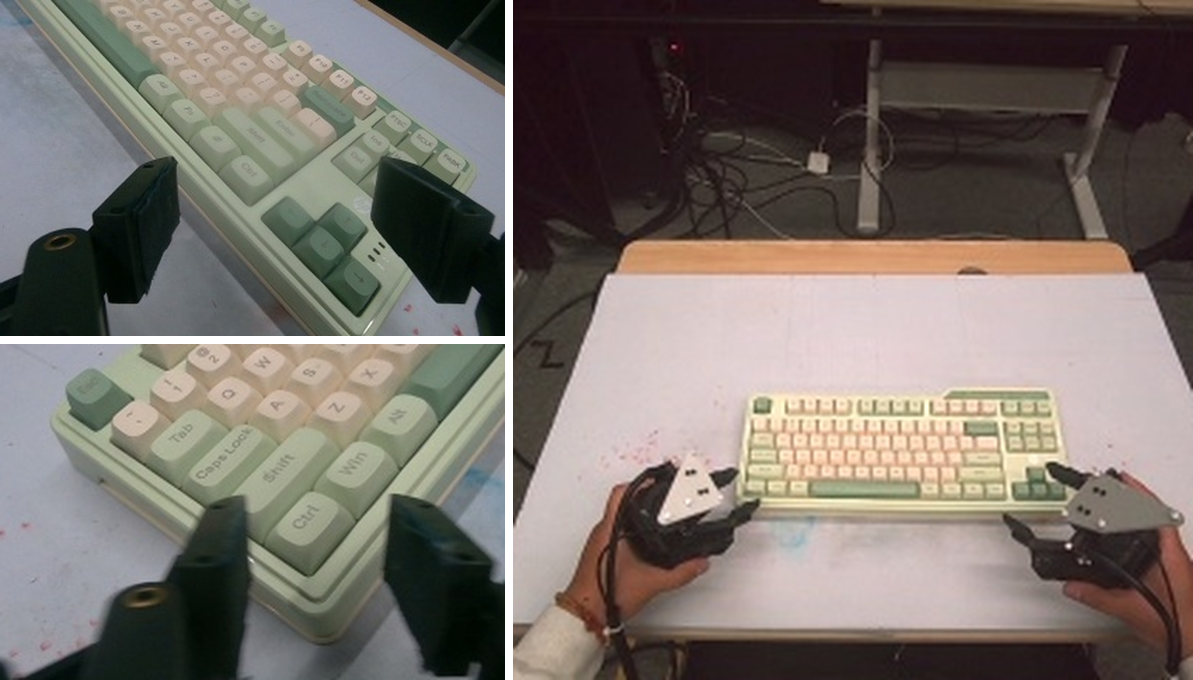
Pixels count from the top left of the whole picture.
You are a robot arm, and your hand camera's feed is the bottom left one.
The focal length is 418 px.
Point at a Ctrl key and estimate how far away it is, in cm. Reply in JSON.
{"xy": [308, 529], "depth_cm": 11.8}
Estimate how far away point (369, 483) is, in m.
0.12
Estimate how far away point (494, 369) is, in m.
0.14
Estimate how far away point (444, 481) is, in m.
0.14
